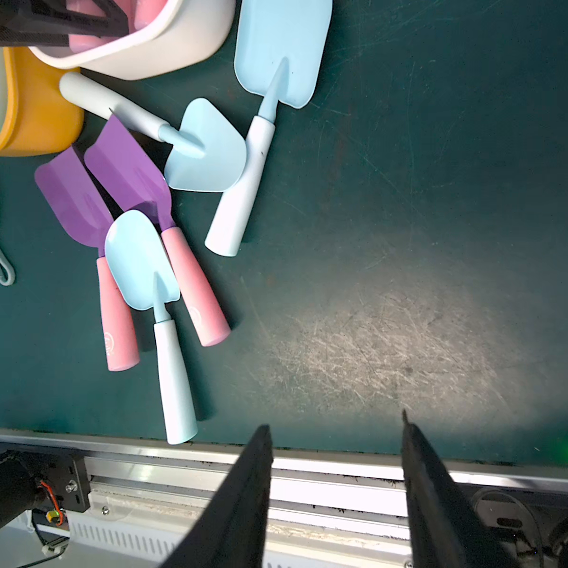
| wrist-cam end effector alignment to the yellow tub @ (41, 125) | left 25.6 centimetres and up 6.8 centimetres |
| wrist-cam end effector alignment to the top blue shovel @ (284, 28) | left 3.5 centimetres and up 12.9 centimetres |
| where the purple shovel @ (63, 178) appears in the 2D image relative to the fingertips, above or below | above |
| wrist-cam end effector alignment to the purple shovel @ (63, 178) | left 26.0 centimetres and up 2.3 centimetres |
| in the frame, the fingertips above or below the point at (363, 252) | below |
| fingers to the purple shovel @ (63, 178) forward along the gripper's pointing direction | 24.5 centimetres |
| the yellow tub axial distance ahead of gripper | 23.7 centimetres |
